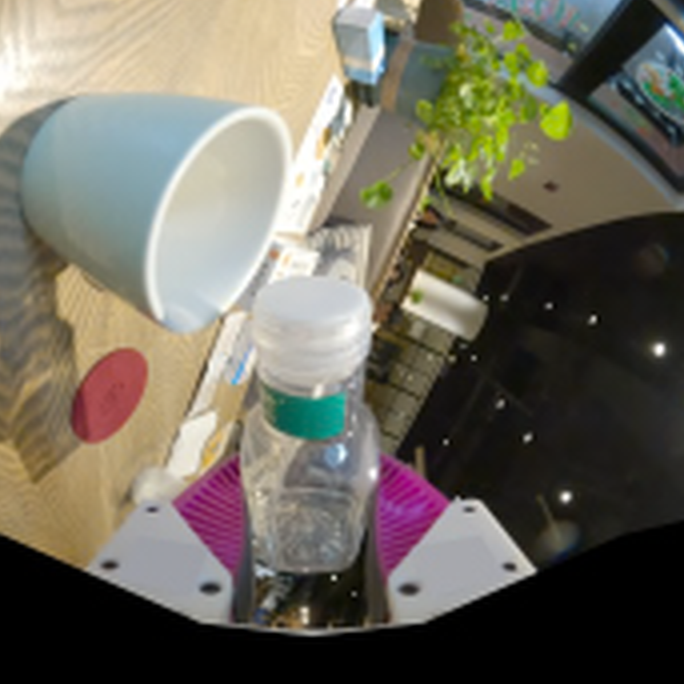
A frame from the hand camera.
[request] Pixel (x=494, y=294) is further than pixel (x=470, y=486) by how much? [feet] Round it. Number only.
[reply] 5
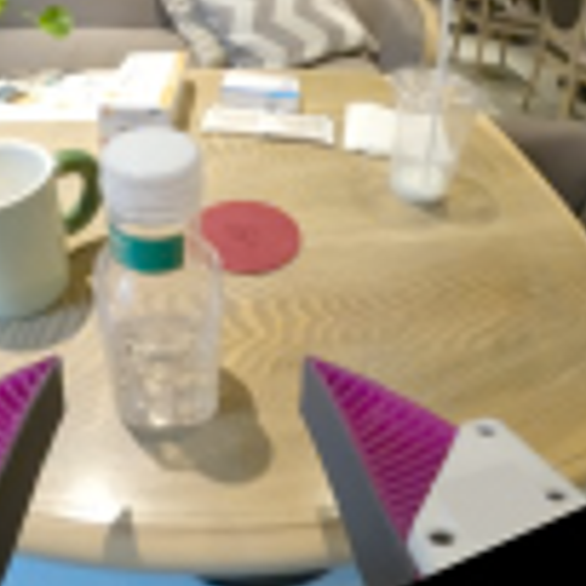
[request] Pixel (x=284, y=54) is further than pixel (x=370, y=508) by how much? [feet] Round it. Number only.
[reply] 4
